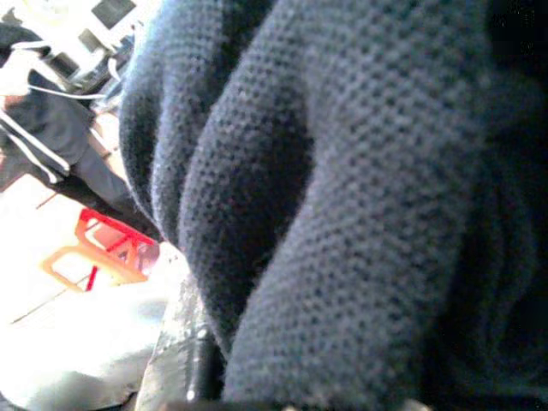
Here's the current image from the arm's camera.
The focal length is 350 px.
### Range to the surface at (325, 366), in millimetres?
59 millimetres

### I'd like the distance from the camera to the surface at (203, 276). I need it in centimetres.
6.0 centimetres

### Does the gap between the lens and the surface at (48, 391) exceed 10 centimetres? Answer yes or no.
Yes

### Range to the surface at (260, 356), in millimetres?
64 millimetres

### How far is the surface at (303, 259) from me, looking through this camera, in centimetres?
6.3 centimetres

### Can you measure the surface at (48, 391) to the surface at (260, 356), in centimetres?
26.4 centimetres

